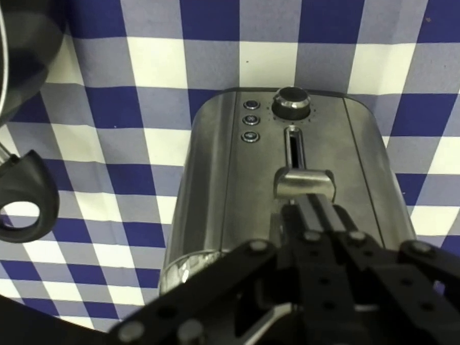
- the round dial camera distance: 9.7 in
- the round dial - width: 1.0 in
